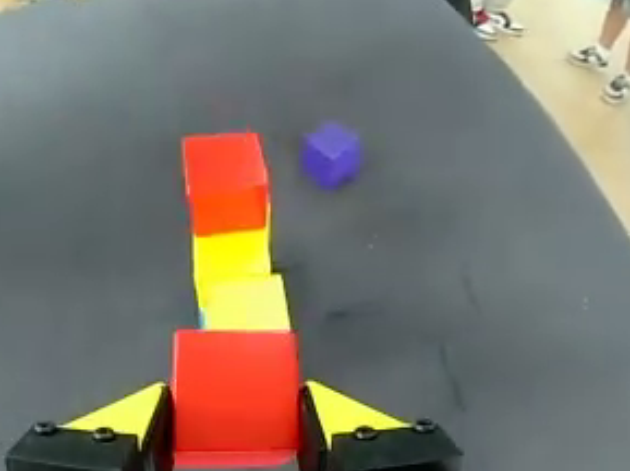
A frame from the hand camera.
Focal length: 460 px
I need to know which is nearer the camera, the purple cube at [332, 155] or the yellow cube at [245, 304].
the yellow cube
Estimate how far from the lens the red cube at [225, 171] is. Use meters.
0.171 meters
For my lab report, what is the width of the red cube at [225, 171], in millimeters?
29 millimeters
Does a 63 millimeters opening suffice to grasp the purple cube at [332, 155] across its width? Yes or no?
yes
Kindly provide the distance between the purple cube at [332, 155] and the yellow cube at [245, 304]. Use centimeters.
16.7 centimeters
